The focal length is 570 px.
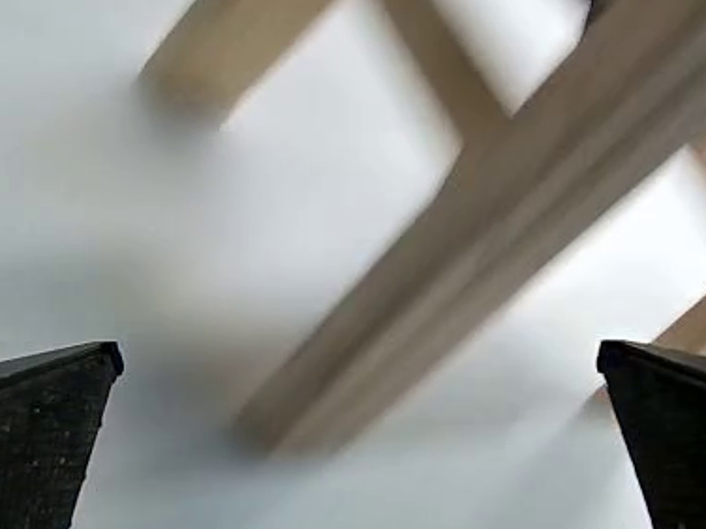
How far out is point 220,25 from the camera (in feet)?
0.778

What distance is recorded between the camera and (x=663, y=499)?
0.079 metres

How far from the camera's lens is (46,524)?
7.5 centimetres

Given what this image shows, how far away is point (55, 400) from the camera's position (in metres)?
0.079
